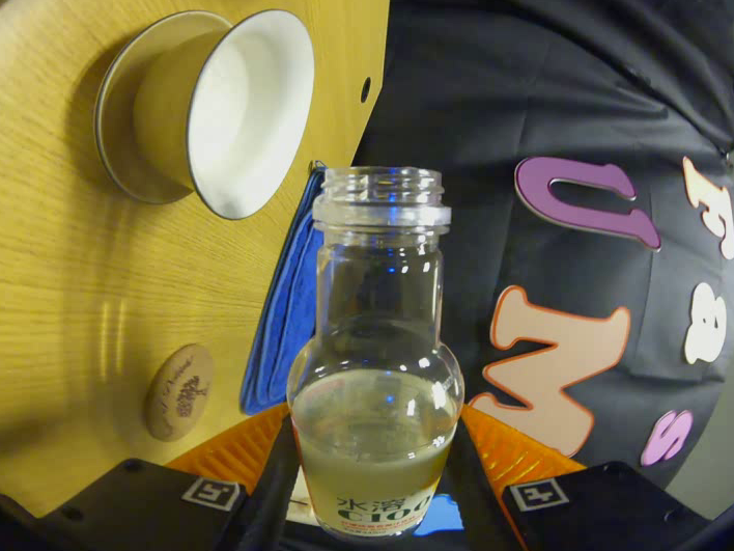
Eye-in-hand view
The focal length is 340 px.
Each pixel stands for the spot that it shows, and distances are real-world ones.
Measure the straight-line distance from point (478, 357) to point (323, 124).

Approx. 507 millimetres

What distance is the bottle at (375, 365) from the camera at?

Approx. 92 millimetres

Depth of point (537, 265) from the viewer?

Approx. 584 millimetres

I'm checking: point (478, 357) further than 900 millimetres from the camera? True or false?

False

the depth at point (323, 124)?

Approx. 430 millimetres

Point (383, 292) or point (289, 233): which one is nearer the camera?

Point (383, 292)

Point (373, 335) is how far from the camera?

Approx. 94 millimetres

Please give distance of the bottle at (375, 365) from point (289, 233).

Approx. 344 millimetres

